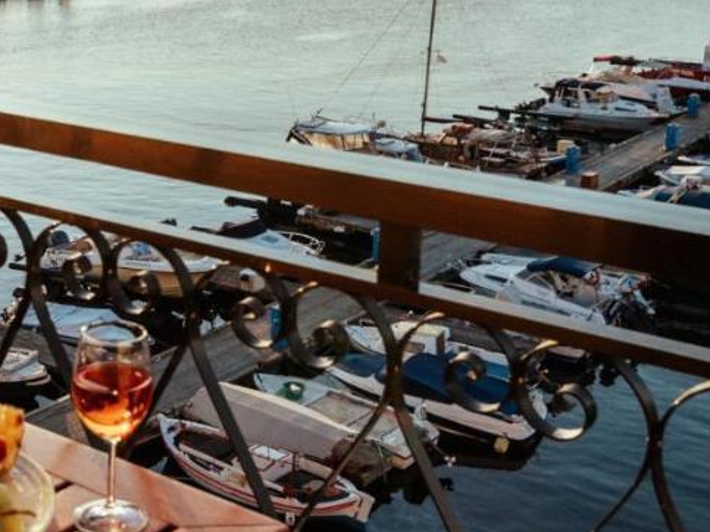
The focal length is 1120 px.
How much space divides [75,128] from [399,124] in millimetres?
35800

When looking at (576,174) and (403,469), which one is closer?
(403,469)

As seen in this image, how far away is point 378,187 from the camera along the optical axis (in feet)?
5.28

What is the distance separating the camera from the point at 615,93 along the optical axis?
126 feet

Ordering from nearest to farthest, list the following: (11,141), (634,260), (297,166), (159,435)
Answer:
(634,260) < (297,166) < (11,141) < (159,435)

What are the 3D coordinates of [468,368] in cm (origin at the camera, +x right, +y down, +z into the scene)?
(16, 14, 163)

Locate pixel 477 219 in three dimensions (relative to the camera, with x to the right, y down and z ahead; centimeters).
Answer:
(16, -6, 151)

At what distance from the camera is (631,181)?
32554 mm

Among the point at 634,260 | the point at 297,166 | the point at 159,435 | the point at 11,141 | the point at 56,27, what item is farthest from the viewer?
the point at 56,27

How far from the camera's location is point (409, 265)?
1673mm

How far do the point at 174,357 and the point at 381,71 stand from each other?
42225 millimetres

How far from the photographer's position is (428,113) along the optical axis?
39745 mm

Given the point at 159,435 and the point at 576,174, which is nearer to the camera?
the point at 159,435

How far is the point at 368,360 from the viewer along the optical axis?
22.3m

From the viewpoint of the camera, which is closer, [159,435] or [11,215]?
[11,215]

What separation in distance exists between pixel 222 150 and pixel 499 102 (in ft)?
131

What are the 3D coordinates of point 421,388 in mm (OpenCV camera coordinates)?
(1281, 2452, 23299)

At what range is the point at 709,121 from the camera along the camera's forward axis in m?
39.1

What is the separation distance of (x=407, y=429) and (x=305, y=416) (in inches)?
631

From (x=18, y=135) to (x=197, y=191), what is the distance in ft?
105

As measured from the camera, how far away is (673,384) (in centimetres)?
2274

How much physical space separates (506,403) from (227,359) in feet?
55.8

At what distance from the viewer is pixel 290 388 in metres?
19.4
